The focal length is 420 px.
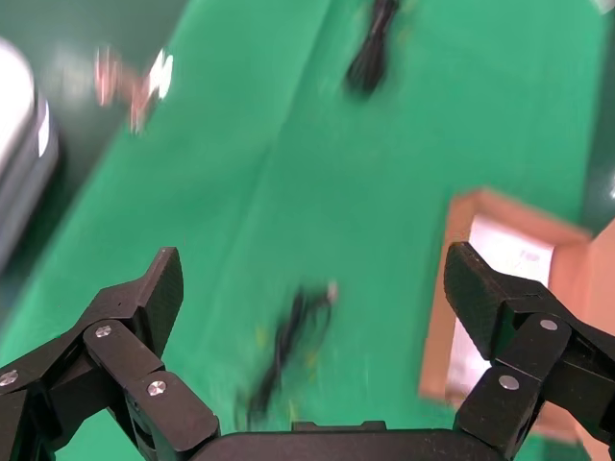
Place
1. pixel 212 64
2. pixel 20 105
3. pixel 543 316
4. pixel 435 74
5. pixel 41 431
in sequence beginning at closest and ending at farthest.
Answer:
1. pixel 41 431
2. pixel 543 316
3. pixel 20 105
4. pixel 212 64
5. pixel 435 74

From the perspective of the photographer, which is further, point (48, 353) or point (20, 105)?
point (20, 105)

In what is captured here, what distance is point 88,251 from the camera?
368 mm

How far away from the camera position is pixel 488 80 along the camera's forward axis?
0.60 m

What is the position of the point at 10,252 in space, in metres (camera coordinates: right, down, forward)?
(-0.258, 0.019, 0.348)

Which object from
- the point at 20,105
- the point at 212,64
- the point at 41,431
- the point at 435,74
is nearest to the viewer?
the point at 41,431

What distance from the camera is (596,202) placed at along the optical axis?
646 millimetres

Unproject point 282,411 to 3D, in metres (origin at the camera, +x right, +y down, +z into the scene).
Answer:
(-0.025, 0.178, 0.407)

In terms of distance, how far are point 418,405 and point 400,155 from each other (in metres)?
0.29

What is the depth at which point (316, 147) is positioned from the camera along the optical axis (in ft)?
1.56

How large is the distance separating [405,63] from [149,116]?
0.33 m

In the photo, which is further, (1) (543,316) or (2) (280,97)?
(2) (280,97)

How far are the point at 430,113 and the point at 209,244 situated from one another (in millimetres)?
331

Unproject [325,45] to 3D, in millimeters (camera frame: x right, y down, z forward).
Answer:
(20, -221, 503)

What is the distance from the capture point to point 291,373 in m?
0.42

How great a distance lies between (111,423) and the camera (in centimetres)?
35.1

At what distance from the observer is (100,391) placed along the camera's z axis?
96 millimetres

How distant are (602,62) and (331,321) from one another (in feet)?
2.12

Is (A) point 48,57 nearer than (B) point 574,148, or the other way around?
(A) point 48,57

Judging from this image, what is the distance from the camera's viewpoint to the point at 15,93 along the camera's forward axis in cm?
35.6

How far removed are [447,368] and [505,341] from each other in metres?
0.37

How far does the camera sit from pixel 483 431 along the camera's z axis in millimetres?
71

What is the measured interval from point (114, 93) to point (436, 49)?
41.4cm
